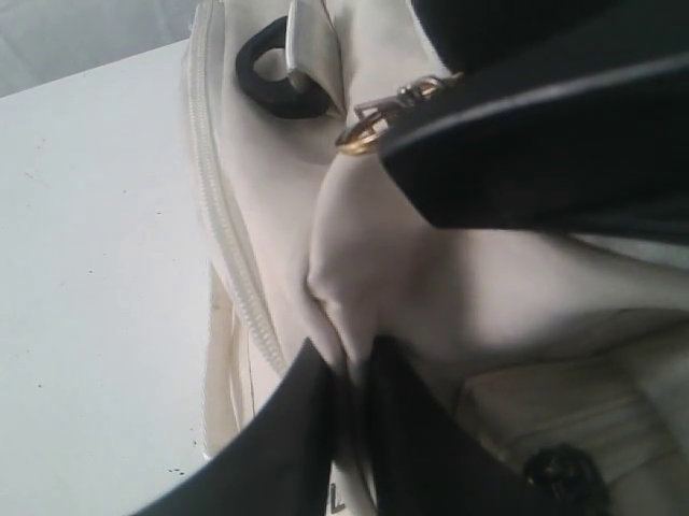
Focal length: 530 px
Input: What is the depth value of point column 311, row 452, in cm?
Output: 8 centimeters
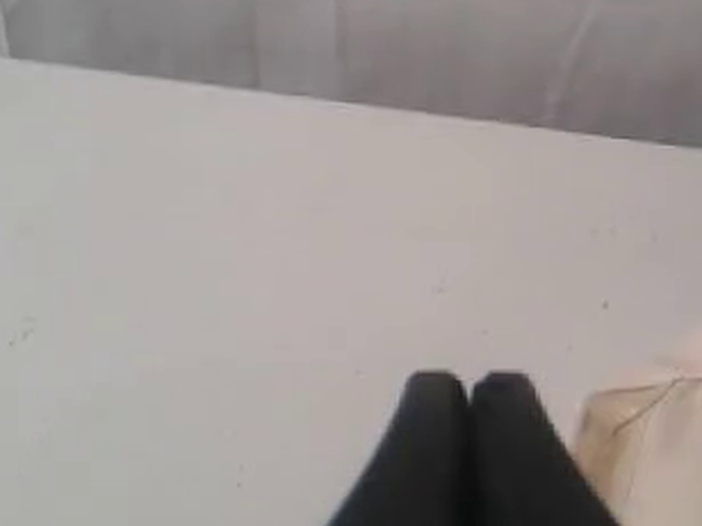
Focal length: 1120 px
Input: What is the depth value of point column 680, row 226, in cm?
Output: 63 centimeters
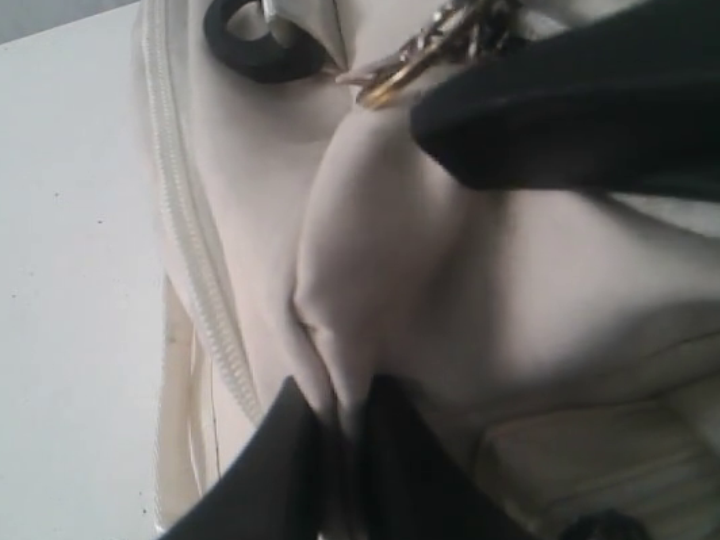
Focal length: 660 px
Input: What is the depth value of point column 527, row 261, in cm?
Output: 11 centimeters
